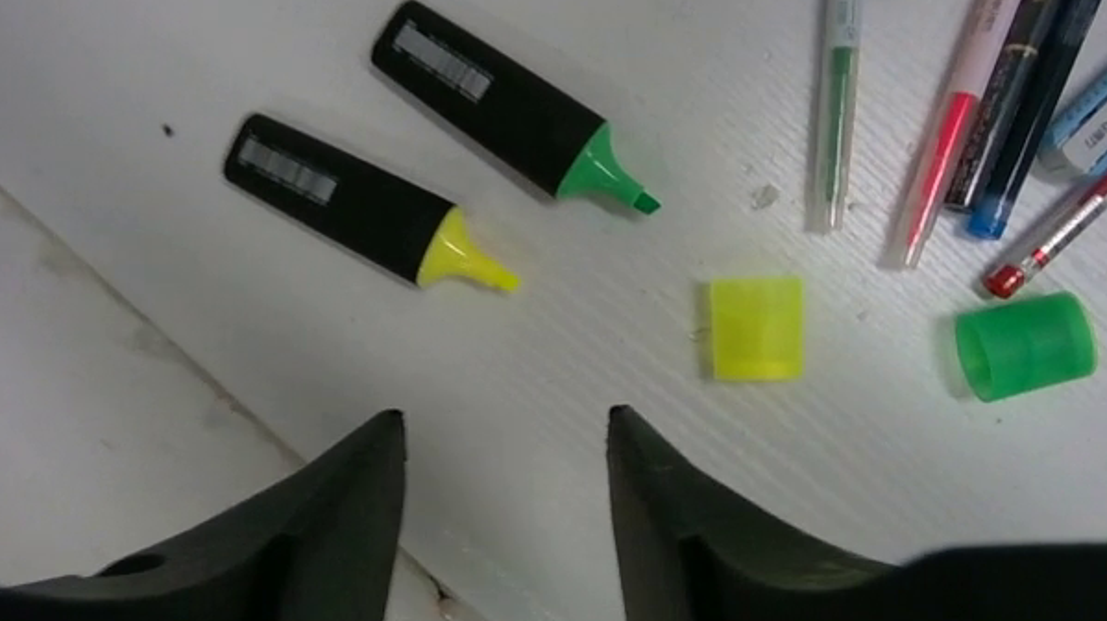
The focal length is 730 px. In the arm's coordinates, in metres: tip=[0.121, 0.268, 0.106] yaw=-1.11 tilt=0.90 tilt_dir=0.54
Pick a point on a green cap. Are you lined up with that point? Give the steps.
Green cap: pixel (1022, 346)
Spot straight below the gripper: (541, 395)
Gap right in the image ≈ 0.140 m
Gap up in the image ≈ 0.014 m
Image right, in the arm's axes = (cos(yaw), sin(yaw)) = (cos(-1.11), sin(-1.11)) = (0.445, -0.896)
Image up, in the arm's axes = (-sin(yaw), cos(yaw)) = (0.896, 0.445)
Move = gap right × image right + gap up × image up = 0.140 × (0.445, -0.896) + 0.014 × (0.896, 0.445) = (0.075, -0.119) m
Target = tip + move = (0.121, 0.268) + (0.075, -0.119) = (0.196, 0.149) m
Length of the move = √(0.075² + (-0.119)²) = 0.141 m
Lined up (within 0.02 m)? 0.141 ≥ 0.02, so no
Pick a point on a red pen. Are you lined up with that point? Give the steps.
Red pen: pixel (1085, 207)
Spot straight below the gripper: (541, 395)
Gap right in the image ≈ 0.159 m
Gap up in the image ≈ 0.054 m
Image right, in the arm's axes = (cos(yaw), sin(yaw)) = (cos(-1.11), sin(-1.11)) = (0.445, -0.896)
Image up, in the arm's axes = (-sin(yaw), cos(yaw)) = (0.896, 0.445)
Move = gap right × image right + gap up × image up = 0.159 × (0.445, -0.896) + 0.054 × (0.896, 0.445) = (0.119, -0.118) m
Target = tip + move = (0.121, 0.268) + (0.119, -0.118) = (0.240, 0.150) m
Length of the move = √(0.119² + (-0.118)²) = 0.168 m
Lined up (within 0.02 m)? 0.168 ≥ 0.02, so no
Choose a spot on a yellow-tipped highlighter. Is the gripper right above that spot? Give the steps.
Yellow-tipped highlighter: pixel (407, 230)
Spot straight below the gripper: (541, 395)
Gap right in the image ≈ -0.038 m
Gap up in the image ≈ 0.050 m
Image right, in the arm's axes = (cos(yaw), sin(yaw)) = (cos(-1.11), sin(-1.11)) = (0.445, -0.896)
Image up, in the arm's axes = (-sin(yaw), cos(yaw)) = (0.896, 0.445)
Move = gap right × image right + gap up × image up = -0.038 × (0.445, -0.896) + 0.050 × (0.896, 0.445) = (0.028, 0.056) m
Target = tip + move = (0.121, 0.268) + (0.028, 0.056) = (0.149, 0.324) m
Length of the move = √(0.028² + 0.056²) = 0.063 m
Lined up (within 0.02 m)? 0.063 ≥ 0.02, so no
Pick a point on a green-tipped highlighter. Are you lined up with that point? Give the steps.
Green-tipped highlighter: pixel (488, 97)
Spot straight below the gripper: (541, 395)
Gap right in the image ≈ -0.013 m
Gap up in the image ≈ 0.089 m
Image right, in the arm's axes = (cos(yaw), sin(yaw)) = (cos(-1.11), sin(-1.11)) = (0.445, -0.896)
Image up, in the arm's axes = (-sin(yaw), cos(yaw)) = (0.896, 0.445)
Move = gap right × image right + gap up × image up = -0.013 × (0.445, -0.896) + 0.089 × (0.896, 0.445) = (0.074, 0.051) m
Target = tip + move = (0.121, 0.268) + (0.074, 0.051) = (0.195, 0.319) m
Length of the move = √(0.074² + 0.051²) = 0.090 m
Lined up (within 0.02 m)? 0.090 ≥ 0.02, so no
